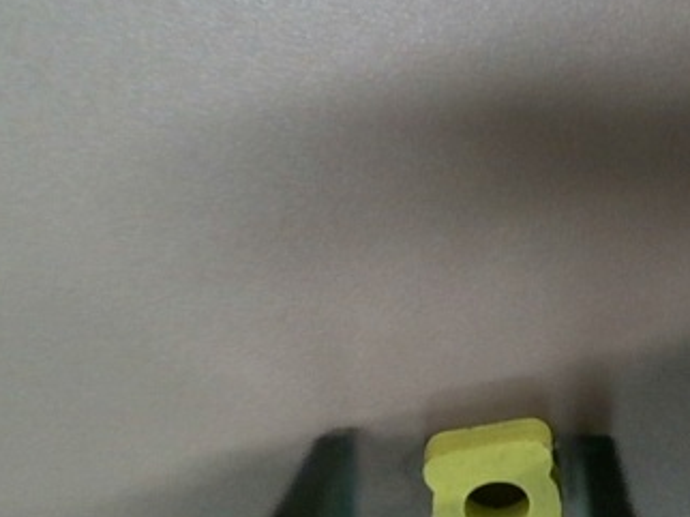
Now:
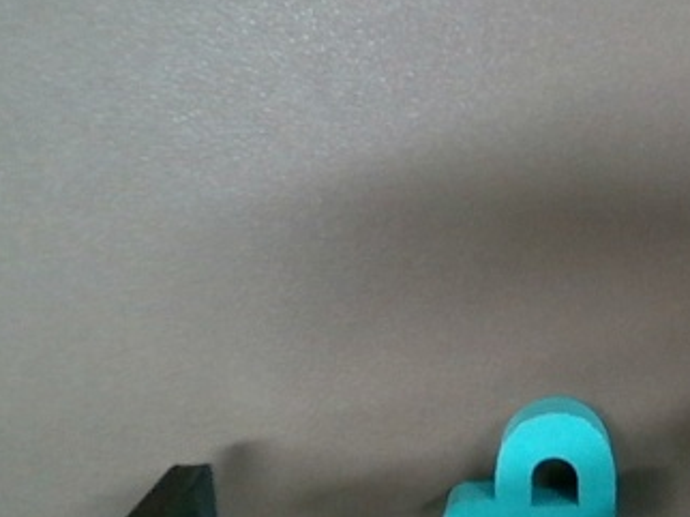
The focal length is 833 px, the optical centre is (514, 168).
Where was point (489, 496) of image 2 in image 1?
out of view
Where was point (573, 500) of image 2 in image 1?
out of view
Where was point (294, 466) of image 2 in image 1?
[584, 20]
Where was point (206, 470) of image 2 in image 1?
on the gripper
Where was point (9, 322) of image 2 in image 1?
out of view
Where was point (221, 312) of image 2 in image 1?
out of view
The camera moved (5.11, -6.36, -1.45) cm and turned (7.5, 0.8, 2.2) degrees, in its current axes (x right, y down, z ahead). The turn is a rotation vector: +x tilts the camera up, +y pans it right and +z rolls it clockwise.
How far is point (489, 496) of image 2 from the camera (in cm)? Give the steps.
Match in image 1: out of view, so can't triangulate
Depth by eye ≈ 15.2 cm
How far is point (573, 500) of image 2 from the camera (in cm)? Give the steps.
Match in image 1: out of view, so can't triangulate
Depth by eye ≈ 15.3 cm
